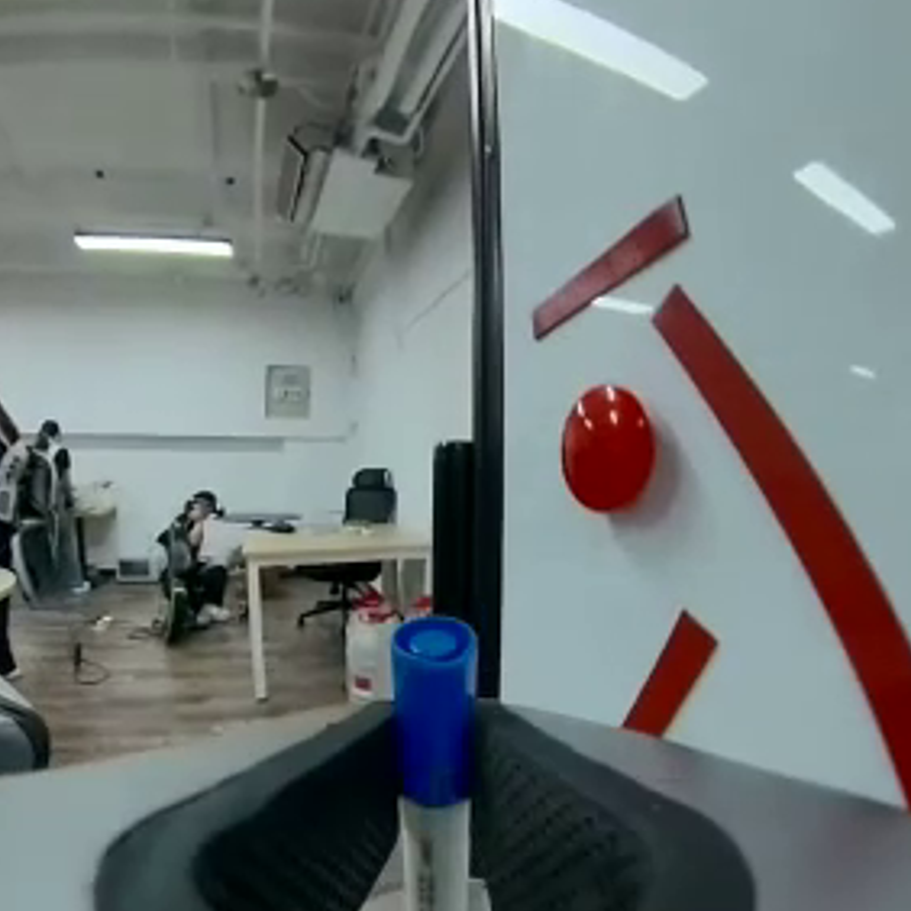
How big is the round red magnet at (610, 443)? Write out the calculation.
Real size ≈ 2.9 cm
Opposite edges: (610, 386), (610, 512)
Apparent size = 512 − 386 = 126 px
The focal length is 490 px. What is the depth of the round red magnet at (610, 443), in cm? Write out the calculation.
Distance from the camera = focal length × real size ÷ apparent size = 490 × 2.9 ÷ 126 = 11.3 cm
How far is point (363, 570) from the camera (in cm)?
347.7
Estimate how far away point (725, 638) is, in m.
0.083
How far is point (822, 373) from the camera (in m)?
0.067
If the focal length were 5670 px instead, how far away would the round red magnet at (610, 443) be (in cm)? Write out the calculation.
Distance from the camera = focal length × real size ÷ apparent size = 5670 × 2.9 ÷ 126 = 130.5 cm
